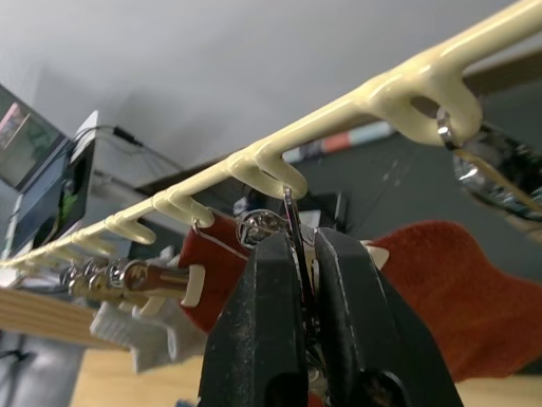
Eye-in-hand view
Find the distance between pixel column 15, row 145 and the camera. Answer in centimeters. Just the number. 122.6
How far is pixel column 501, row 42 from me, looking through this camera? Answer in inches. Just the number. 2.9
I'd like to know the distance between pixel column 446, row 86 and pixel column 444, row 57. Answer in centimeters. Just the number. 0.6
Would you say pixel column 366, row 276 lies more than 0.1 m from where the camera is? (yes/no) No.
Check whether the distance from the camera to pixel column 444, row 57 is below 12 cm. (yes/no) Yes.
